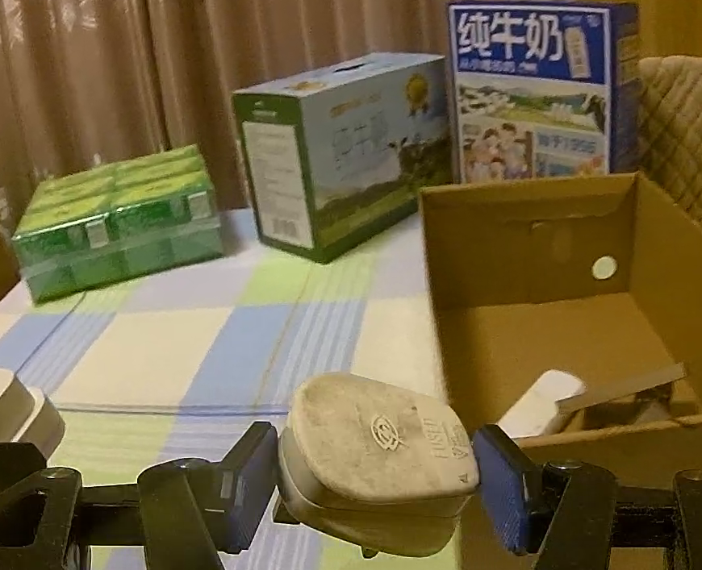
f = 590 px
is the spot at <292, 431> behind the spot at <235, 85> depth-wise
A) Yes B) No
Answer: B) No
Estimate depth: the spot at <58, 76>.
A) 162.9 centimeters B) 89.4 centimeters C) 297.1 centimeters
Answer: A) 162.9 centimeters
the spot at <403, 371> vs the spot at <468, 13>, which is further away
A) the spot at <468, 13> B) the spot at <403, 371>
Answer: A) the spot at <468, 13>
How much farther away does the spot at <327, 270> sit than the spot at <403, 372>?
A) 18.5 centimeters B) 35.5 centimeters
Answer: A) 18.5 centimeters
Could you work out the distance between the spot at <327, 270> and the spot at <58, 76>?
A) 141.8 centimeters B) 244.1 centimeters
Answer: A) 141.8 centimeters
